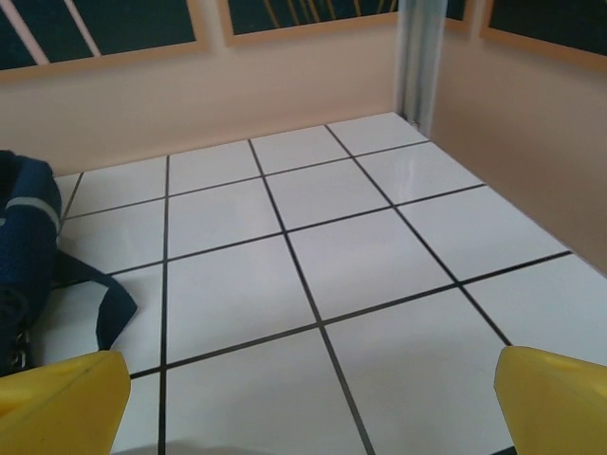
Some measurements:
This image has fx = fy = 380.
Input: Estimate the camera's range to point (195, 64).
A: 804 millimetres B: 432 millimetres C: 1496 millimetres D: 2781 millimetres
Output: B
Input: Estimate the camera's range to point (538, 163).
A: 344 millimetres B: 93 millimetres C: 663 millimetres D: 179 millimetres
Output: A
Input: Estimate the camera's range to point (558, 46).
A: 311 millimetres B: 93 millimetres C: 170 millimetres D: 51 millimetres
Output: A
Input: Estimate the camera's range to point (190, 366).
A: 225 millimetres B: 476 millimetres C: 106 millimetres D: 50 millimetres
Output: A
